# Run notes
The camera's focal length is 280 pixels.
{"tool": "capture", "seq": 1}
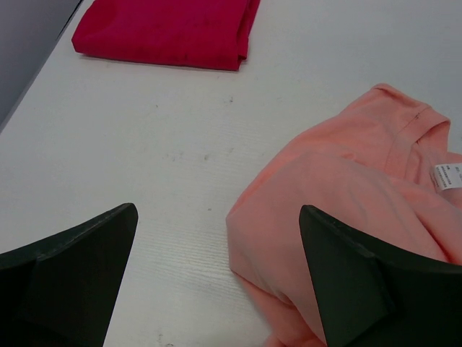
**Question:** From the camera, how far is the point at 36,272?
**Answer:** About 7.1 cm

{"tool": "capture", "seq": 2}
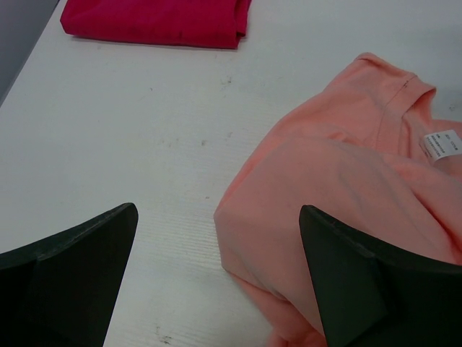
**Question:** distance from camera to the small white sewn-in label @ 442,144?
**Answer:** About 23.6 cm

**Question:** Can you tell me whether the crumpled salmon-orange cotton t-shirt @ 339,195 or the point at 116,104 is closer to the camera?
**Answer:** The crumpled salmon-orange cotton t-shirt @ 339,195

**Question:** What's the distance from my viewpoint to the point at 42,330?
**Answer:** About 7.5 cm

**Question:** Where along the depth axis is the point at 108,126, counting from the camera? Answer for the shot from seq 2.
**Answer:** About 32.9 cm

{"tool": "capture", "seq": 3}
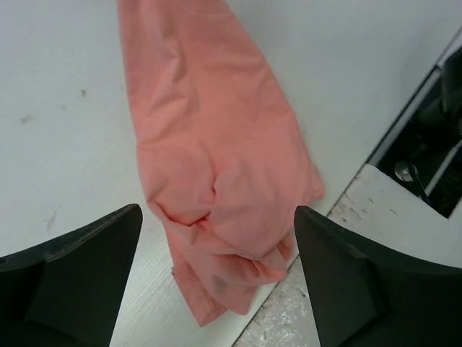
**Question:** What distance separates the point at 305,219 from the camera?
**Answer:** About 13.0 cm

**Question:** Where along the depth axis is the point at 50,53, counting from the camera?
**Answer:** About 46.0 cm

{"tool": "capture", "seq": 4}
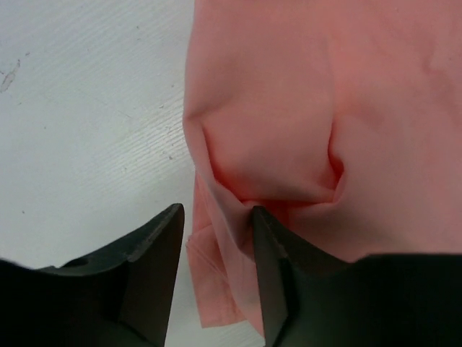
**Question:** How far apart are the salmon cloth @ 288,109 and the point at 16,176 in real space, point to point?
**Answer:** About 21.4 cm

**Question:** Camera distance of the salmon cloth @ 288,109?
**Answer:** About 16.5 cm

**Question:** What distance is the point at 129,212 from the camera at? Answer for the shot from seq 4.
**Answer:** About 22.0 cm

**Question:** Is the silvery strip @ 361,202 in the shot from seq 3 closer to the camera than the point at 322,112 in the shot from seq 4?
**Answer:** No

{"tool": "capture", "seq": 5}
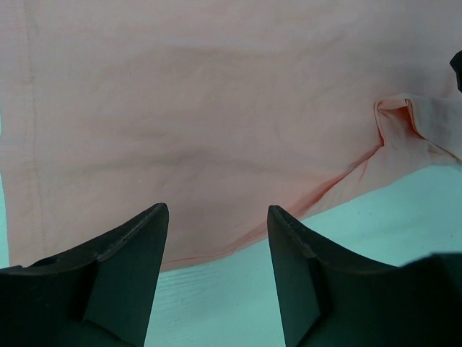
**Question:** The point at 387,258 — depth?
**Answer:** About 34.0 cm

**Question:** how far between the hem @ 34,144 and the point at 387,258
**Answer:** About 38.8 cm

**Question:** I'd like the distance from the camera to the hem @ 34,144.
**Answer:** About 22.7 cm

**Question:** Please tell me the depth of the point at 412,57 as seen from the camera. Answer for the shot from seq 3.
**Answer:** About 44.3 cm

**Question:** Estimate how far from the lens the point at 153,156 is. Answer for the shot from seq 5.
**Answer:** About 25.6 cm

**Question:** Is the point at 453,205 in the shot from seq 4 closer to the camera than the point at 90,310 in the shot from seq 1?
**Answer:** No

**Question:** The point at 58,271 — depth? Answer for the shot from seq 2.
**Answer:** About 8.1 cm

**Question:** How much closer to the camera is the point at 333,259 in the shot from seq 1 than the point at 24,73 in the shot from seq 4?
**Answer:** 10.5 cm

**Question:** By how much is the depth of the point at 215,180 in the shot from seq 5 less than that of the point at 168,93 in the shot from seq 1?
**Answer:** 9.5 cm

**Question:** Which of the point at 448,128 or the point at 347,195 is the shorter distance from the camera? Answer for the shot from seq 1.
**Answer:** The point at 347,195

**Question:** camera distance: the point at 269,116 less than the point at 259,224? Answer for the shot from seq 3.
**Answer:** No

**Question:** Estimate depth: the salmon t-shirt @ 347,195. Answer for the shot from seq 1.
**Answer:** About 19.3 cm

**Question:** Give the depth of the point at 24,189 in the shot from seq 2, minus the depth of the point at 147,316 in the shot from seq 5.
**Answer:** 19.5 cm

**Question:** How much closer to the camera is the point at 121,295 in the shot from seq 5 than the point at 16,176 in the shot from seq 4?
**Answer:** 13.5 cm

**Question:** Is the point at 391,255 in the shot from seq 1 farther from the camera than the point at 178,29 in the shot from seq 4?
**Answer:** No

